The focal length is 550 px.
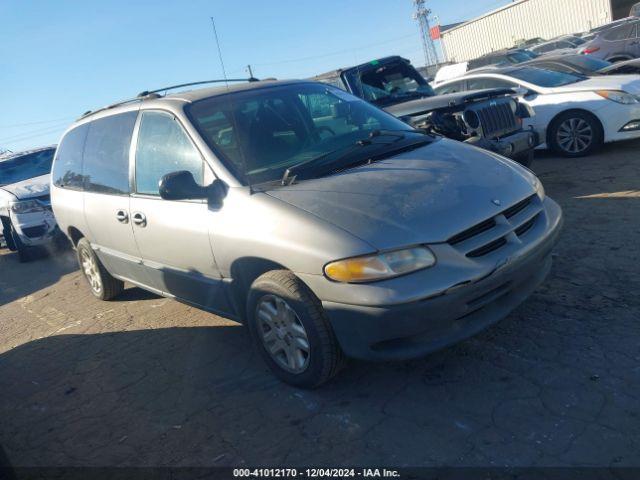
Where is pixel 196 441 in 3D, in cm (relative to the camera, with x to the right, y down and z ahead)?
(-68, 111, 304)

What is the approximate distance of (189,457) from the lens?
2.92m

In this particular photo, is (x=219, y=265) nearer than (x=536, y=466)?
No

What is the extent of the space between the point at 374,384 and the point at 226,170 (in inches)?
63.3

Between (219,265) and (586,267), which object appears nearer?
(219,265)

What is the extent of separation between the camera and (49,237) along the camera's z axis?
8.93 meters

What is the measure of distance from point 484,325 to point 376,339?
599mm

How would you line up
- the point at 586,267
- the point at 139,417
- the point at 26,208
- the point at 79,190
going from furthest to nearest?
the point at 26,208, the point at 79,190, the point at 586,267, the point at 139,417

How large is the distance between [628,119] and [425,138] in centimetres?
473

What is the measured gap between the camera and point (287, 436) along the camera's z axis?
2920 mm

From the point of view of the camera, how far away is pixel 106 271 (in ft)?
18.2

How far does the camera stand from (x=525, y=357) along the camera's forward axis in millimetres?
3168

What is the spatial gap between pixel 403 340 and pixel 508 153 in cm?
395

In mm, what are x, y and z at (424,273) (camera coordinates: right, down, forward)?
(518, 166, 2730)

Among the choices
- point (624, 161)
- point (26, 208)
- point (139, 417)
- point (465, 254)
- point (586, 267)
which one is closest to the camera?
point (465, 254)

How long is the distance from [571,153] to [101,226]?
21.1 ft

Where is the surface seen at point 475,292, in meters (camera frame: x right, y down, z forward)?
(0.79, 0.27, 2.81)

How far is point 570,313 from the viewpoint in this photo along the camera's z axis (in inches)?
141

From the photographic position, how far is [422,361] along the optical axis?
133 inches

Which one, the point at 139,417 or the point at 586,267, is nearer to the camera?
the point at 139,417

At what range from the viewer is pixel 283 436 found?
115 inches

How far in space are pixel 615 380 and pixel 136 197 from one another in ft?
11.1

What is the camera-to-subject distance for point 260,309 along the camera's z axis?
333 centimetres
